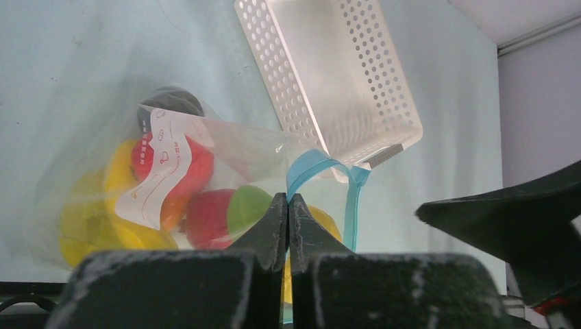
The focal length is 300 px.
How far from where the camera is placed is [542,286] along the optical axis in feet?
0.615

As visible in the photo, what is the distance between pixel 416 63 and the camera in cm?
63.5

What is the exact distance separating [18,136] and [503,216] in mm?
408

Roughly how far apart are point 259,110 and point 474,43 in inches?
28.27

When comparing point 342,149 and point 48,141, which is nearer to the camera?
point 48,141

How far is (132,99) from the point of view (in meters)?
0.324

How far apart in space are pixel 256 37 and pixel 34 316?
37.3 centimetres

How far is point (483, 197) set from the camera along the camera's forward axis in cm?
20.2

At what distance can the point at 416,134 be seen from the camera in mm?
462

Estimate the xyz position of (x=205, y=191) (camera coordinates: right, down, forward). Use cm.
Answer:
(-7.5, 2.3, 25.4)

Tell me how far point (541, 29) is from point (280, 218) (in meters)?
1.086

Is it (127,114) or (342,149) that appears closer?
(127,114)

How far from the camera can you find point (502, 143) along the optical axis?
866 mm

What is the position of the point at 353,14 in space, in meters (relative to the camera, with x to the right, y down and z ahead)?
(0.104, -0.258, 0.501)

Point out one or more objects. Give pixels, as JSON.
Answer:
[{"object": "zipper", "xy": [312, 166]}]

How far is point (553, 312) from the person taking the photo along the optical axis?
181 mm

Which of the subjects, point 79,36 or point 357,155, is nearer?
point 79,36

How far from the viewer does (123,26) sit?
0.329 meters
